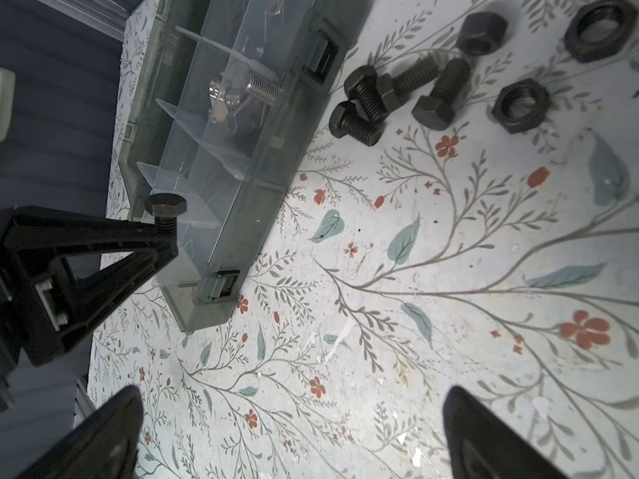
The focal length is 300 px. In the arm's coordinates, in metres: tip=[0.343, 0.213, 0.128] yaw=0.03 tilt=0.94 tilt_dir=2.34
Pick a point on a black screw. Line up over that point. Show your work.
Black screw: at (166, 205)
Spot straight below the gripper: (425, 345)
Offset right in the picture ≈ -0.116 m
Offset up in the picture ≈ 0.081 m
Picture right, in the arm's axes = (cos(yaw), sin(yaw)) = (cos(0.03), sin(0.03)) = (1.000, 0.030)
Picture up, in the arm's axes = (-sin(yaw), cos(yaw)) = (-0.030, 1.000)
Move = offset right · picture right + offset up · picture up = -0.116 · (1.000, 0.030) + 0.081 · (-0.030, 1.000) = (-0.118, 0.078) m
Goal = tip + move = (0.343, 0.213) + (-0.118, 0.078) = (0.225, 0.291) m
Length of the move = √((-0.118)² + 0.078²) = 0.141 m
Already lined up (within 0.02 m)? 0.141 ≥ 0.02, so no
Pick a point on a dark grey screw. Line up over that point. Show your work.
Dark grey screw: at (433, 111)
Spot straight below the gripper: (425, 345)
Offset right in the picture ≈ 0.024 m
Offset up in the picture ≈ 0.121 m
Picture right, in the arm's axes = (cos(yaw), sin(yaw)) = (cos(0.03), sin(0.03)) = (1.000, 0.030)
Picture up, in the arm's axes = (-sin(yaw), cos(yaw)) = (-0.030, 1.000)
Move = offset right · picture right + offset up · picture up = 0.024 · (1.000, 0.030) + 0.121 · (-0.030, 1.000) = (0.020, 0.122) m
Goal = tip + move = (0.343, 0.213) + (0.020, 0.122) = (0.363, 0.335) m
Length of the move = √(0.020² + 0.122²) = 0.124 m
Already lined up (within 0.02 m)? 0.124 ≥ 0.02, so no
